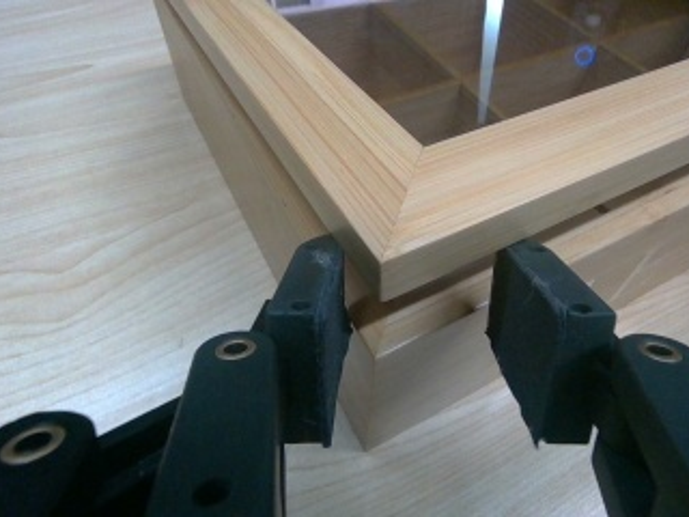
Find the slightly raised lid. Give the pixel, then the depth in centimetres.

(479,171), 9.3 cm

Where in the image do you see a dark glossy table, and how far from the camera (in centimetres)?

not in view

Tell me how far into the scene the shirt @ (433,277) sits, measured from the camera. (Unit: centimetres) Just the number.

no shirt visible

